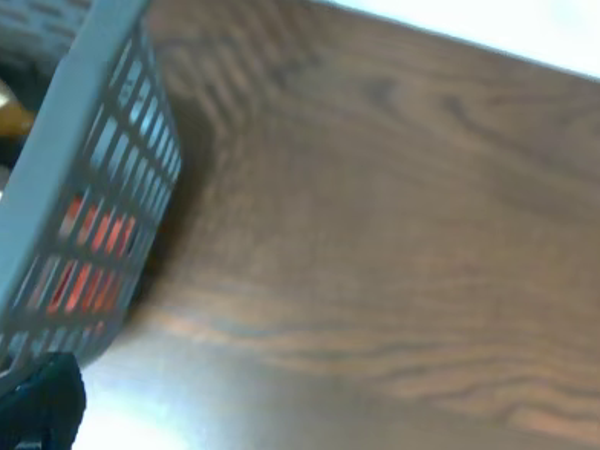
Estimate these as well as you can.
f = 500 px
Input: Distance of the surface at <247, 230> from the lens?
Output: Approximately 45.6 centimetres.
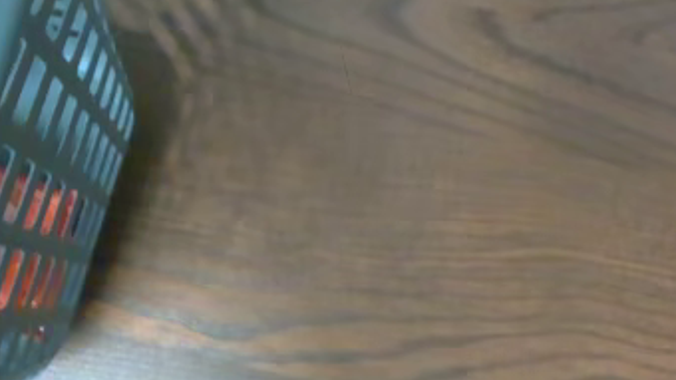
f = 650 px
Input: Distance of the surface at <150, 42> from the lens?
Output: Approximately 47.0 centimetres.
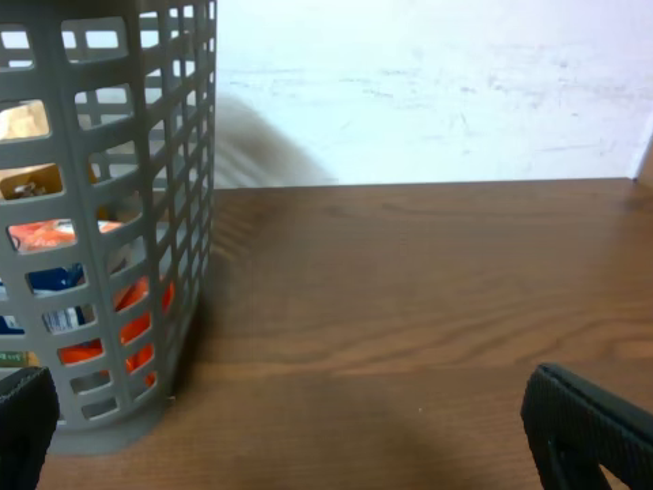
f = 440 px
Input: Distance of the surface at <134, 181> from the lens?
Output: Approximately 18.4 centimetres.
